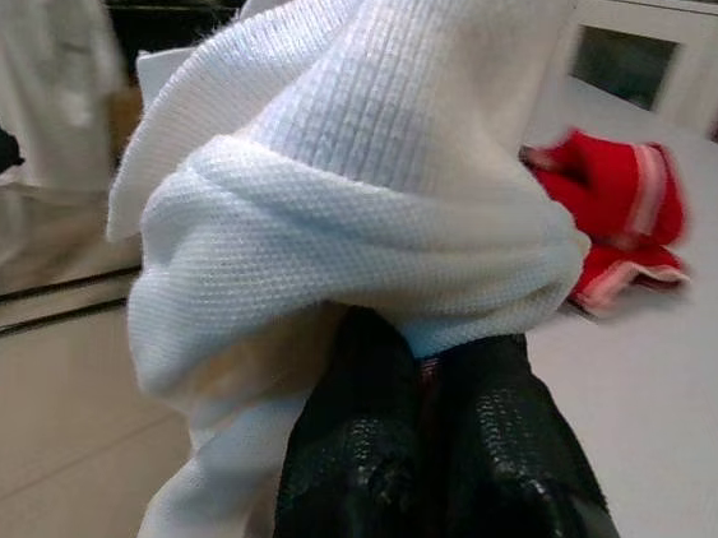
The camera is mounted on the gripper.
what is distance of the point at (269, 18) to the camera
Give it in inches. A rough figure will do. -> 3 inches
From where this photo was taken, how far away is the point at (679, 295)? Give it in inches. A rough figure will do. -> 15 inches
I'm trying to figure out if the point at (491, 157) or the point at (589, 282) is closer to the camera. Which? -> The point at (491, 157)
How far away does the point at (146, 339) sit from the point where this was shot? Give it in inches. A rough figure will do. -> 3 inches
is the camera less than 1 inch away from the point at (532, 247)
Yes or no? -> No
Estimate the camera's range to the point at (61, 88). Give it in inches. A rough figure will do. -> 41 inches
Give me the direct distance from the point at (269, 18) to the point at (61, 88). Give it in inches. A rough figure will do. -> 46 inches
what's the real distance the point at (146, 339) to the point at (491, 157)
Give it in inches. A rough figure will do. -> 2 inches
